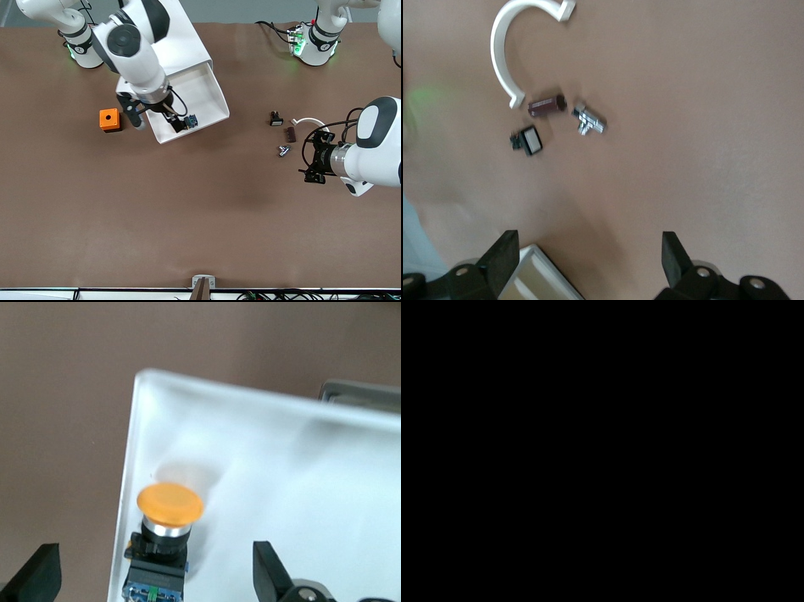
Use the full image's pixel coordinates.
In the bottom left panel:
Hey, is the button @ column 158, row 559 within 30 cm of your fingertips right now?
Yes

